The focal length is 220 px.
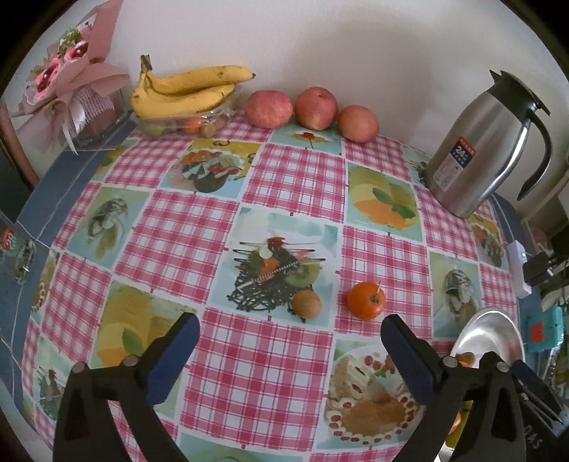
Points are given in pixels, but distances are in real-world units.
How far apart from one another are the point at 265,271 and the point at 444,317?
0.222 m

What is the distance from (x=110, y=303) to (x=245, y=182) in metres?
0.217

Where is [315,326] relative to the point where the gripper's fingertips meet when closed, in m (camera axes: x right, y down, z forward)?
(0.026, 0.036, 0.064)

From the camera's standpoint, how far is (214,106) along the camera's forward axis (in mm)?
268

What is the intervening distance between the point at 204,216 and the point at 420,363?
23.9 centimetres

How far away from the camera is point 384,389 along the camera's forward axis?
0.555 feet

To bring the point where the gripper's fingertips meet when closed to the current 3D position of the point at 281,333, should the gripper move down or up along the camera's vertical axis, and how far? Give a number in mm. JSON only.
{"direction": "down", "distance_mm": 40}

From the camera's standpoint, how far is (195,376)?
0.159m

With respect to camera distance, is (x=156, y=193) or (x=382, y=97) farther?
(x=382, y=97)

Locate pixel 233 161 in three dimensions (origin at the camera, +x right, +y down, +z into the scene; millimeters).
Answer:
(-75, -122, 277)

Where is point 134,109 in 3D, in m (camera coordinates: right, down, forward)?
(-0.252, -0.231, 0.236)

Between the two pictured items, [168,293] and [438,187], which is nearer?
[168,293]

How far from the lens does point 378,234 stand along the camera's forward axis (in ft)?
0.819

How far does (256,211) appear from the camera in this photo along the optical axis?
0.802ft

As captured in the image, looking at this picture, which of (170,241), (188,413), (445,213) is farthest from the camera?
(445,213)

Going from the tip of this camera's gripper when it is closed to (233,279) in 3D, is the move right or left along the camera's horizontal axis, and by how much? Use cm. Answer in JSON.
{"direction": "left", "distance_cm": 5.3}

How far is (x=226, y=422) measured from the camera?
0.142 metres

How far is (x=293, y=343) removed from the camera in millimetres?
185

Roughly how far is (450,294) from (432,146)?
1.070 ft

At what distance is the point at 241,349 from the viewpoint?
0.582 feet

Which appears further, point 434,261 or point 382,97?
point 382,97

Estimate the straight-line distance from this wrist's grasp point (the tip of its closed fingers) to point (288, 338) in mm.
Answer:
72

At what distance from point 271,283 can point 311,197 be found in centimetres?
11.9

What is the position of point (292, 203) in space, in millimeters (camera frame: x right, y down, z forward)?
(5, -55, 254)

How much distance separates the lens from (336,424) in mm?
151

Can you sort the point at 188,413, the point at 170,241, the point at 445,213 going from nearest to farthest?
the point at 188,413 → the point at 170,241 → the point at 445,213

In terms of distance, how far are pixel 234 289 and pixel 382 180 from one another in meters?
0.256
